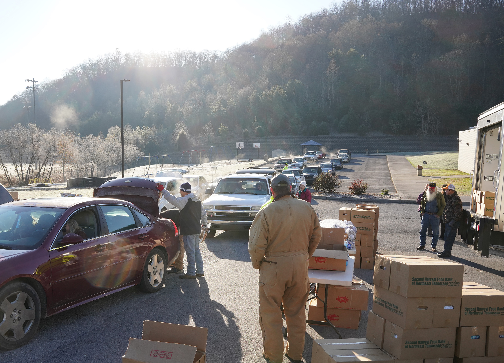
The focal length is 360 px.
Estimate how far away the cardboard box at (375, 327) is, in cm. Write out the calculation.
Endpoints: (370, 311), (381, 348)
Physical size ≈ 37.0 cm
Size in pixels = √((381 − 370)² + (348 − 311)²) = 39 px
Distance = focal length × physical size ÷ size in pixels = 360 × 37.0 ÷ 39 = 341.5 cm
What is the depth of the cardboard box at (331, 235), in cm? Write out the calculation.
Endpoints: (321, 235), (344, 236)
Physical size ≈ 32.2 cm
Size in pixels = √((344 − 321)² + (236 − 235)²) = 23 px
Distance = focal length × physical size ÷ size in pixels = 360 × 32.2 ÷ 23 = 504.0 cm
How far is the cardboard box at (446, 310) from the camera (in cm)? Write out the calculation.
Endpoints: (446, 296), (446, 327)
Physical size ≈ 27.1 cm
Size in pixels = 327 − 296 = 31 px
Distance = focal length × physical size ÷ size in pixels = 360 × 27.1 ÷ 31 = 314.7 cm
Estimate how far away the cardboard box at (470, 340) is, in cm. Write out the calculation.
Endpoints: (455, 342), (485, 342)
Physical size ≈ 27.0 cm
Size in pixels = 485 − 455 = 30 px
Distance = focal length × physical size ÷ size in pixels = 360 × 27.0 ÷ 30 = 324.0 cm
